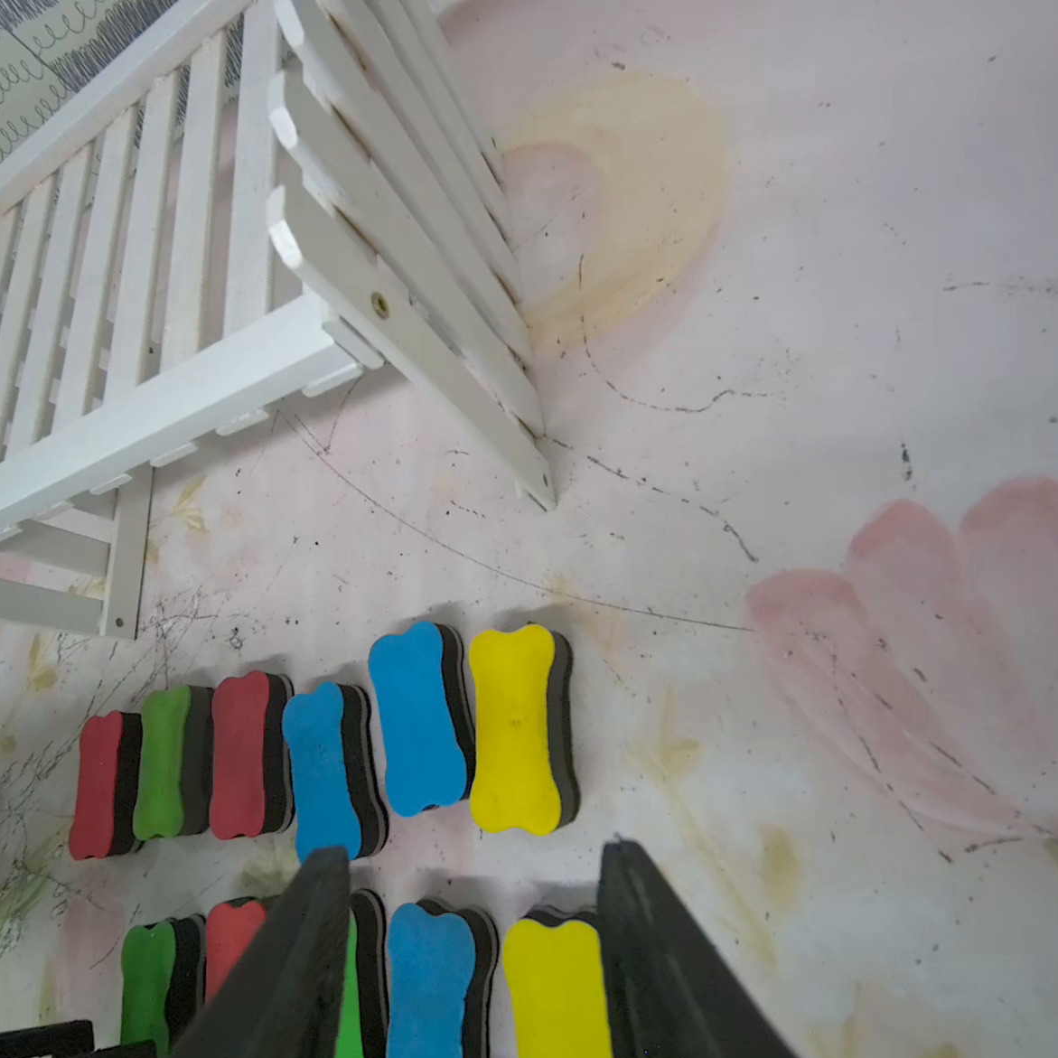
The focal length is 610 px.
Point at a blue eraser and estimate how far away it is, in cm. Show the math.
Location: (412, 660)
Edges: (380, 723), (467, 711)
Apparent span = √((467 − 380)² + (723 − 711)²) = 88 px
Actual span ≈ 3.9 cm
Depth = focal length × actual span ÷ apparent span = 610 × 3.9 ÷ 88 = 27.0 cm
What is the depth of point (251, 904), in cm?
27.2
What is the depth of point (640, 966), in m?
0.075
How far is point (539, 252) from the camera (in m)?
0.316
